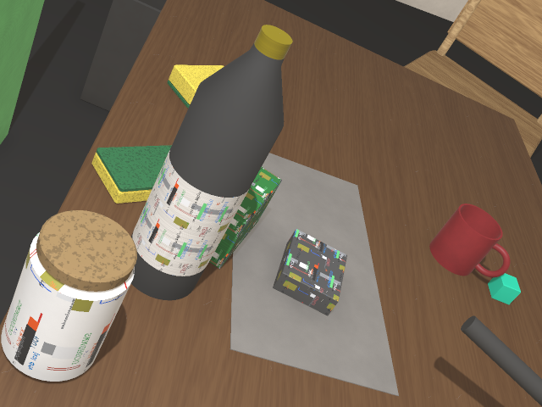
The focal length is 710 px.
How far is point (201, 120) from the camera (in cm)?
64.0
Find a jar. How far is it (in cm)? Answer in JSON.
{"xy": [68, 295], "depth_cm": 55.8}
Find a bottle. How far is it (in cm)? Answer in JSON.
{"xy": [210, 168], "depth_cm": 65.5}
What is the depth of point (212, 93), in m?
0.633
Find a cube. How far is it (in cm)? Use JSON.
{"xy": [504, 288], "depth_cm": 103.5}
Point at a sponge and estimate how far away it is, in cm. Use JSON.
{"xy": [129, 170], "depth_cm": 85.8}
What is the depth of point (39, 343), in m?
0.594
